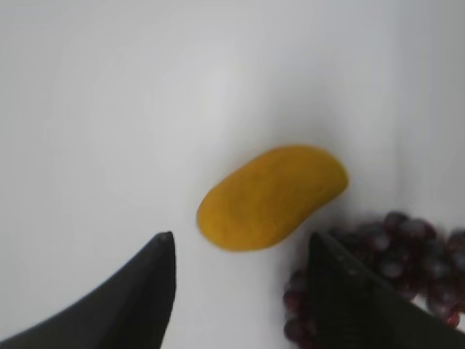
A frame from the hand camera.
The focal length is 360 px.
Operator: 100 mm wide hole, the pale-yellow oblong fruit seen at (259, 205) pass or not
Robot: Yes
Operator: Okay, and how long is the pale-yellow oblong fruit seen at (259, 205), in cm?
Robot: I make the pale-yellow oblong fruit seen at (259, 205) about 11.2 cm.
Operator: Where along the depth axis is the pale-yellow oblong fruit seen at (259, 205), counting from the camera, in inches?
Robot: I'd say 10.6 in.
